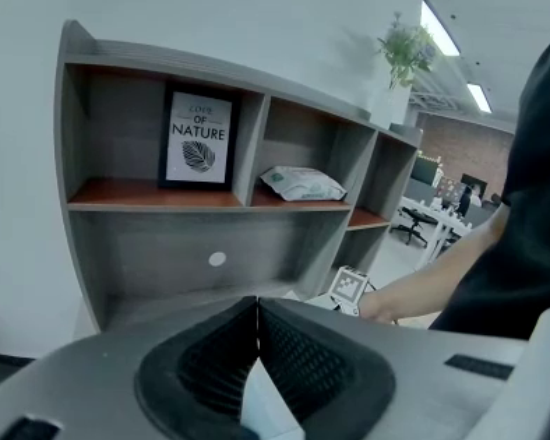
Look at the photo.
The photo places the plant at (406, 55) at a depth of 40 cm.
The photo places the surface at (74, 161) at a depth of 25 cm.
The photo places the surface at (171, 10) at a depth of 25 cm.
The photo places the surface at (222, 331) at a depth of 8 cm.
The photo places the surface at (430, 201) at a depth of 230 cm.
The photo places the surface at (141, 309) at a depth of 49 cm.
